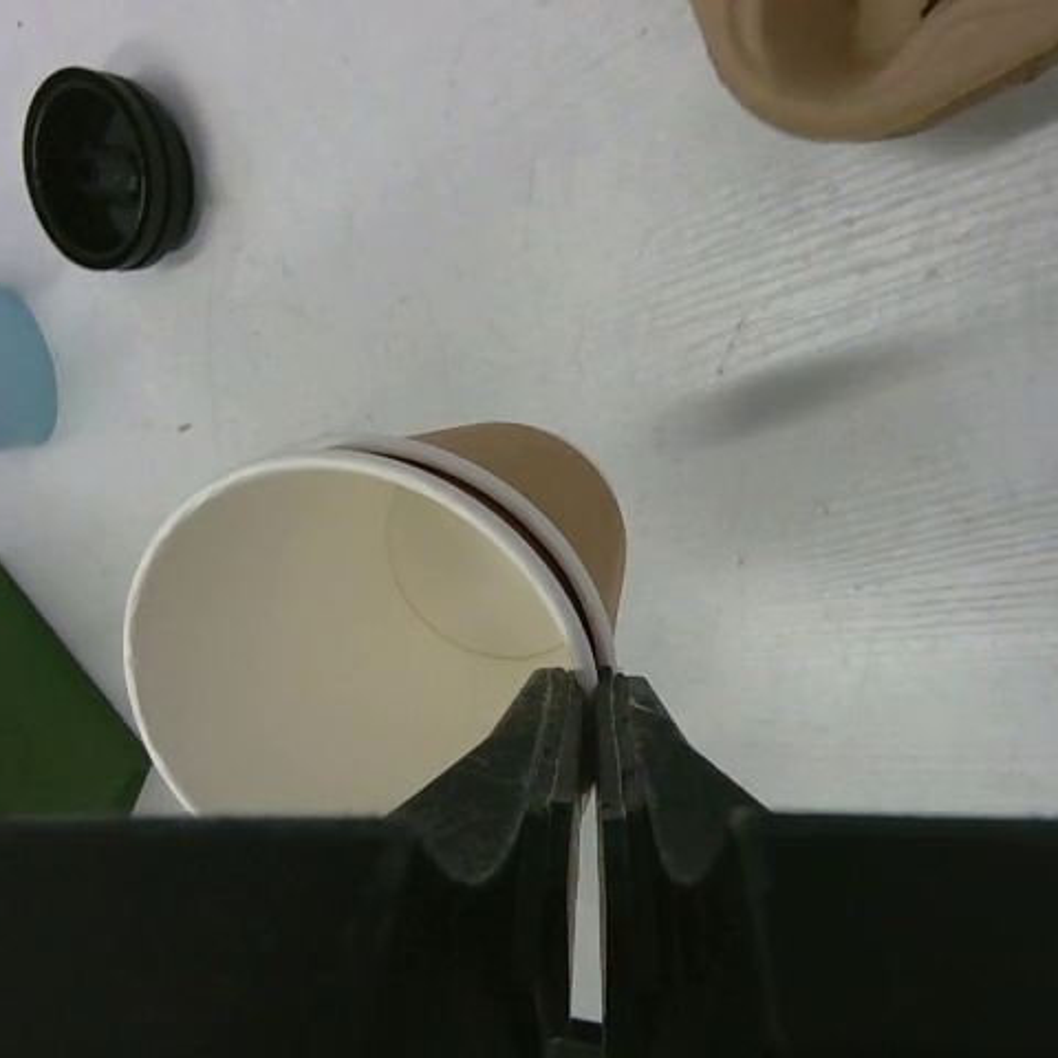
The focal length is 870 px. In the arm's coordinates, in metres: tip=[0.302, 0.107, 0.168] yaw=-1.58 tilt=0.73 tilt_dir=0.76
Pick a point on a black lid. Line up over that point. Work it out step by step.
Black lid: pixel (106, 164)
Going straight down, the gripper lands at: (852, 430)
Error right in the image: about -0.368 m
Error up in the image: about 0.084 m
Image right, in the arm's axes = (cos(yaw), sin(yaw)) = (cos(-1.58), sin(-1.58)) = (-0.009, -1.000)
Image up, in the arm's axes = (-sin(yaw), cos(yaw)) = (1.000, -0.009)
Move = error right * image right + error up * image up = -0.368 * (-0.009, -1.000) + 0.084 * (1.000, -0.009) = (0.087, 0.367) m
Goal = tip + move = (0.302, 0.107) + (0.087, 0.367) = (0.389, 0.474) m
Distance to move = sqrt(0.087^2 + 0.367^2) = 0.377 m
Lined up before moving (within 0.02 m)? 0.377 >= 0.02, so no
